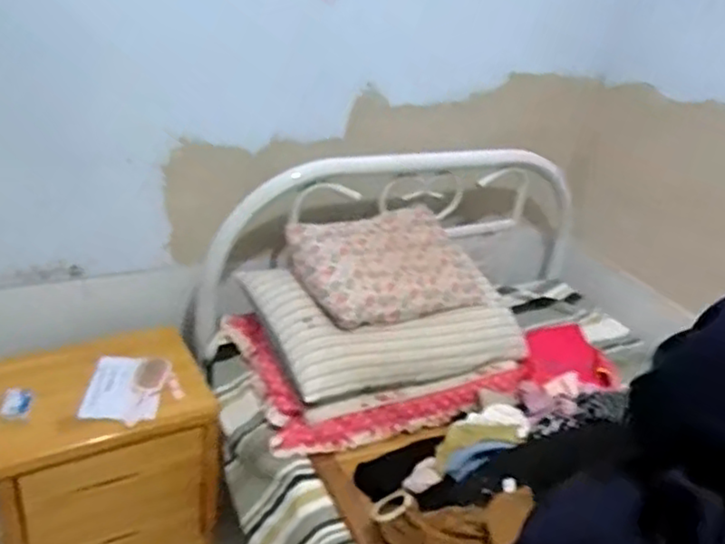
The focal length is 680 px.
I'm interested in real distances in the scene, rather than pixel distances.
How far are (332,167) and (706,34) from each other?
130.7 cm

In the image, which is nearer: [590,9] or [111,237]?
[111,237]

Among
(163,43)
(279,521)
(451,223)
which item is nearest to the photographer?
(279,521)

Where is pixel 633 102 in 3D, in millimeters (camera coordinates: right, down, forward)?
(824, -516, 2050)

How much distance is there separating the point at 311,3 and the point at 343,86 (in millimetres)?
244

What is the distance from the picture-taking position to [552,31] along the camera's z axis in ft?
7.235

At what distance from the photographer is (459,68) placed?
212.8cm

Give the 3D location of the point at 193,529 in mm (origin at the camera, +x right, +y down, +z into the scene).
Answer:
(-435, 666, 1785)

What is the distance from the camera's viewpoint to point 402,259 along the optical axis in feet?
5.790

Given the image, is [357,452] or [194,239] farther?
[194,239]

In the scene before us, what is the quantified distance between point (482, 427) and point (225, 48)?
1.134 m

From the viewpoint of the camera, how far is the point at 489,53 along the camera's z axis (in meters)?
2.168

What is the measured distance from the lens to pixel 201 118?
1.891 m

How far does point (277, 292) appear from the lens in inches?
65.47

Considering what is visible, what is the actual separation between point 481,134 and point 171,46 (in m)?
0.972

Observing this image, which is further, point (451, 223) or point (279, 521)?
point (451, 223)

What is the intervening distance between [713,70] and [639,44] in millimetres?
251

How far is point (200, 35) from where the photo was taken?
172.4cm

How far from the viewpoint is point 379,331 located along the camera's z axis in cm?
164.0

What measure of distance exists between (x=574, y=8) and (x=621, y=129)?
431 millimetres

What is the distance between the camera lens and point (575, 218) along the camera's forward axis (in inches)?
90.80

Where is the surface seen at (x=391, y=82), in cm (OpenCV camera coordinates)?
(8.9, -56.8, 204.7)

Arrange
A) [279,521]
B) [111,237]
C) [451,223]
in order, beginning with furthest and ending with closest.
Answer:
[451,223], [111,237], [279,521]
